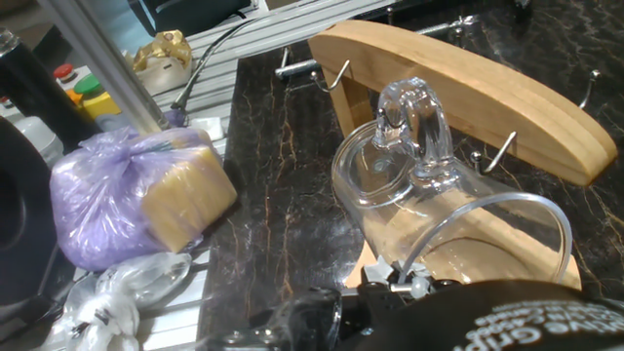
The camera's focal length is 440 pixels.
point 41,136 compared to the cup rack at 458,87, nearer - The cup rack at 458,87.
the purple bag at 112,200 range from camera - 441 millimeters.
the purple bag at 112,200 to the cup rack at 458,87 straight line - 362 millimeters.
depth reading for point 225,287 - 448 millimeters.
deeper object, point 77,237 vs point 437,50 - Point 77,237.
